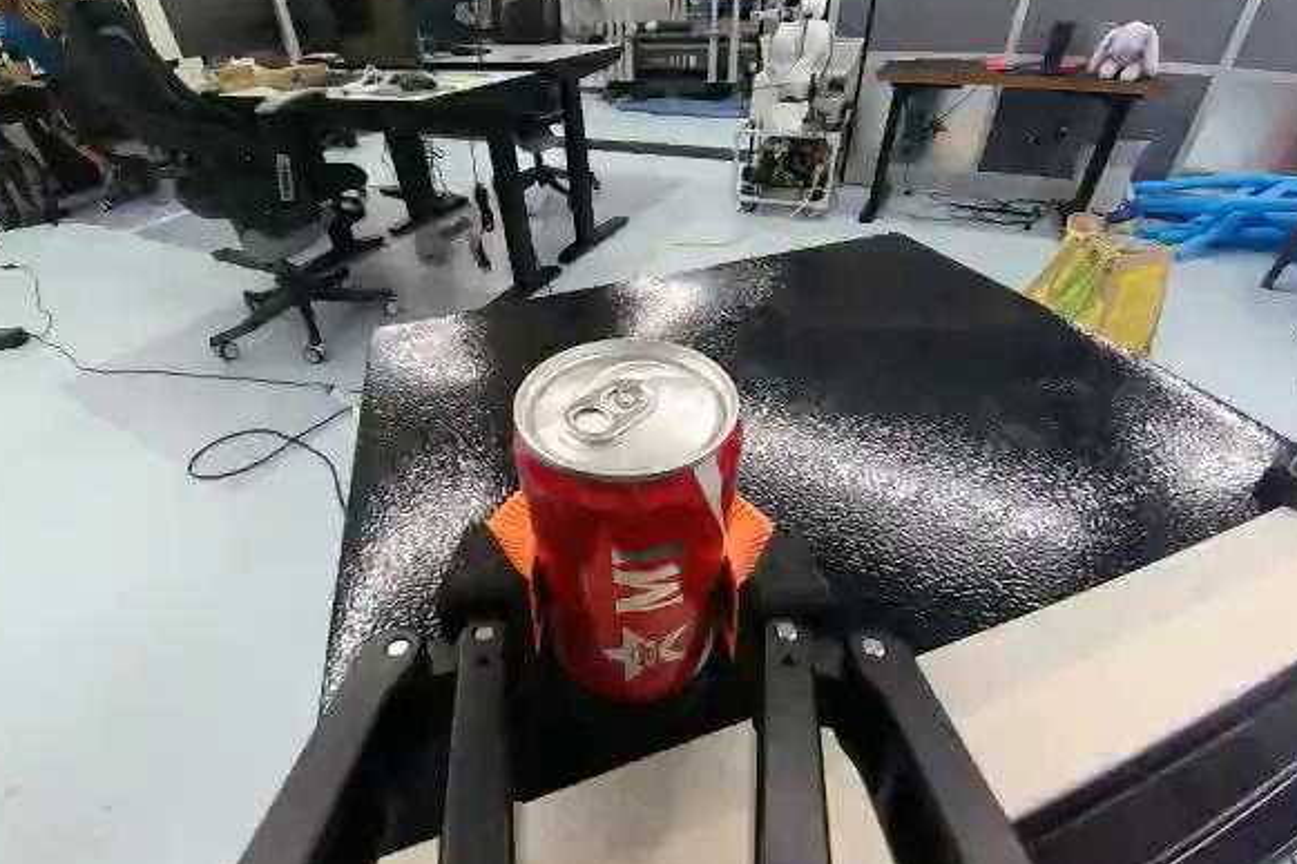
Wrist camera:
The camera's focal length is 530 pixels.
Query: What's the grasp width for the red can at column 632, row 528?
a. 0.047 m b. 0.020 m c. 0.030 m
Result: a
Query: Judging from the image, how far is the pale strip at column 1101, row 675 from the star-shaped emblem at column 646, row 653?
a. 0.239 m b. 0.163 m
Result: b
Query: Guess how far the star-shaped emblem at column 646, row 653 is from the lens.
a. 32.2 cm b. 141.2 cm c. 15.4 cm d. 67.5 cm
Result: c
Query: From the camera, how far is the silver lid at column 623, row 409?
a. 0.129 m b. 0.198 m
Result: a
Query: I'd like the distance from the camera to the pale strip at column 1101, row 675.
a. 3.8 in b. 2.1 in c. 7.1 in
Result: c
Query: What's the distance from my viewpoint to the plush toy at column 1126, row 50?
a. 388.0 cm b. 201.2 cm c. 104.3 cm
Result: b
